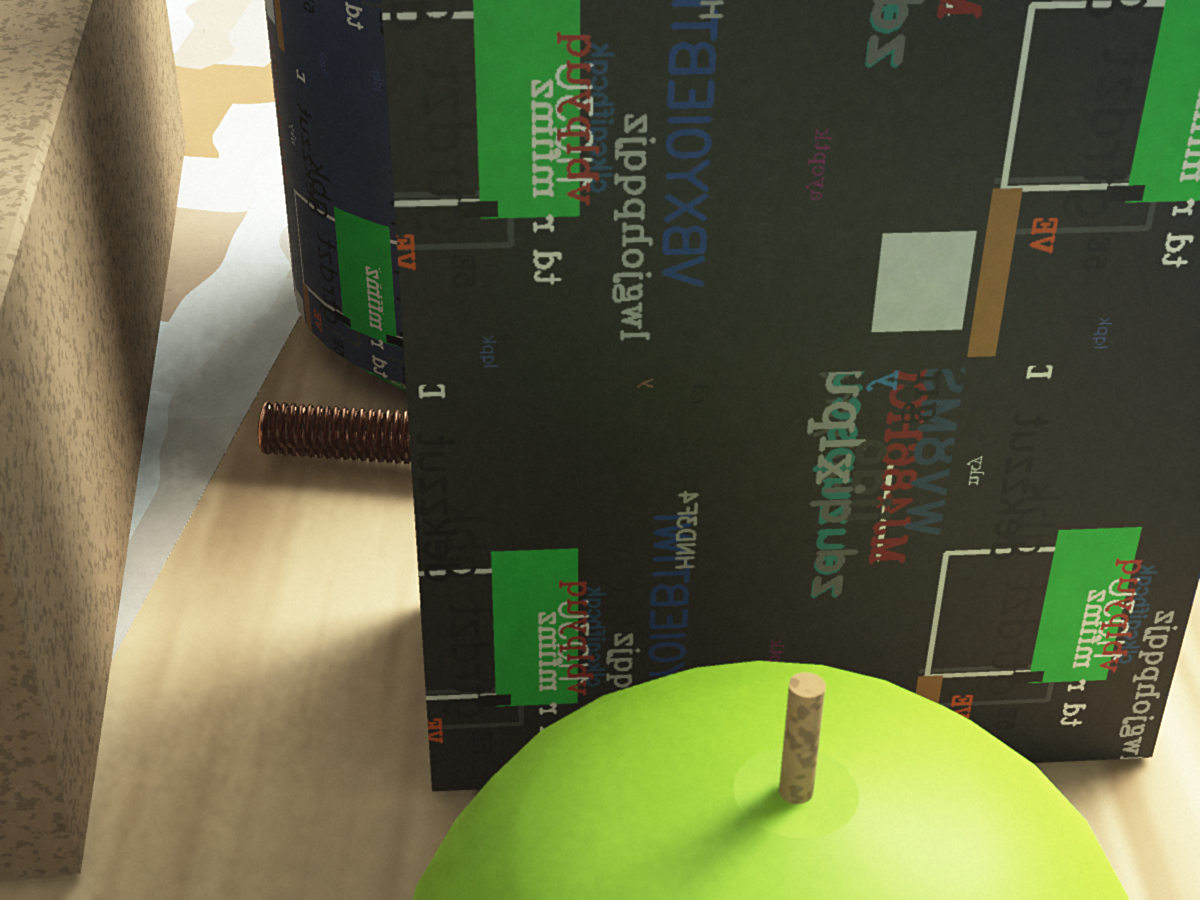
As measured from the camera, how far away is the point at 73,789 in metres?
0.188

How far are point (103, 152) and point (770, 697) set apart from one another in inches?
5.79

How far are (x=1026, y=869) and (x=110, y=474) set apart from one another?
143 mm

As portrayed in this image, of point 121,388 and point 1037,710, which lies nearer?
point 1037,710

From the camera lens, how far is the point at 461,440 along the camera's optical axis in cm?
17.2

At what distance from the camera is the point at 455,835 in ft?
0.443

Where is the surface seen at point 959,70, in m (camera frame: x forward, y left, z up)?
(0.154, -0.032, 0.034)

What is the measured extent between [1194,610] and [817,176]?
0.338ft

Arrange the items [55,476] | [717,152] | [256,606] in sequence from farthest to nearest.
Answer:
[256,606] → [55,476] → [717,152]

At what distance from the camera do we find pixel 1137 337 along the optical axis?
0.561 feet

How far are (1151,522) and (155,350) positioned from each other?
0.163 m

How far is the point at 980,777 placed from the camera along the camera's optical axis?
0.419 feet

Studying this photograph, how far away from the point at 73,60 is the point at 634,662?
106mm

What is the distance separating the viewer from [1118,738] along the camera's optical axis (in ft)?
0.666

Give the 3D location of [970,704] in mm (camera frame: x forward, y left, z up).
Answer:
(198, -43, -29)

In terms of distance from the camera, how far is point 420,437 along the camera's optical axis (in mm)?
171

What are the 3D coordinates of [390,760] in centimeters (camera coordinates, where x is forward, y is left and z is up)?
(20.5, 2.5, -3.7)

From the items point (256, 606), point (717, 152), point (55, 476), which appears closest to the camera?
point (717, 152)

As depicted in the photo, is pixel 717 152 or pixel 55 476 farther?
pixel 55 476

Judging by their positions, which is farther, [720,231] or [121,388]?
[121,388]

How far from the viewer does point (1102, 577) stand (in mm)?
189

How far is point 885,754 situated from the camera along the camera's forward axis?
12.7 cm

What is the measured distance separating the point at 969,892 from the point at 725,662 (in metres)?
0.075
